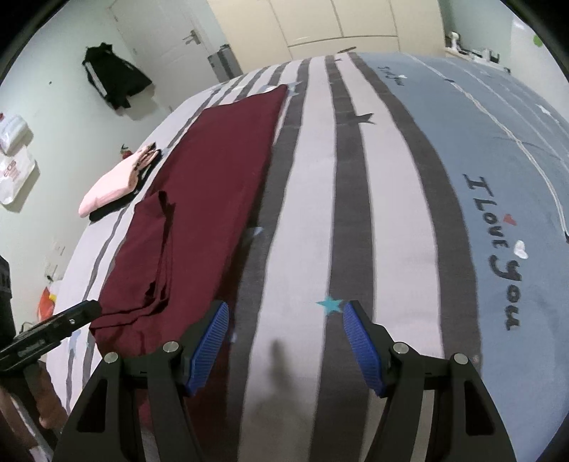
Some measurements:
Measured in 3D, the distance from the point at (445, 304) to the point at (150, 384) is 19.5 cm.
The point at (381, 310) lies at roughly 15.8 cm from the camera.
Of the pair the point at (331, 147) and the point at (445, 304), the one farther out is the point at (331, 147).
